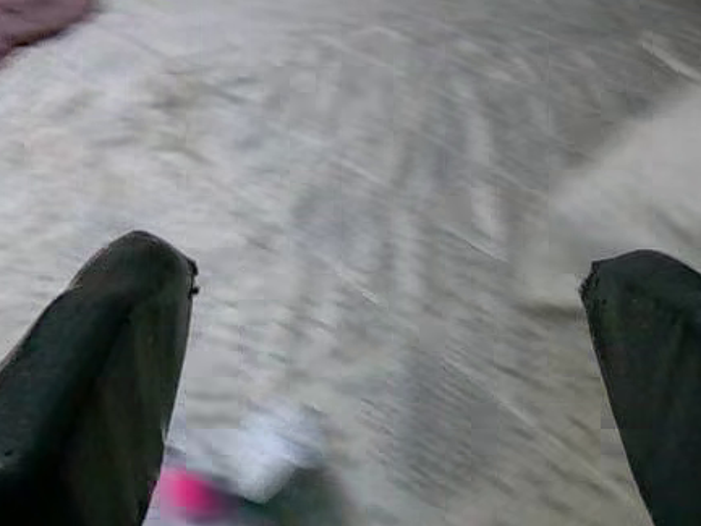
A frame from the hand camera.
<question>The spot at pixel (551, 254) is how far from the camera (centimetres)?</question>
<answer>41.8</answer>
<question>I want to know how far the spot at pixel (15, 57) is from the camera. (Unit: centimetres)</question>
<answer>72.3</answer>
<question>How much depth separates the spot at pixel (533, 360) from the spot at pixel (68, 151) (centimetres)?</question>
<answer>18.3</answer>
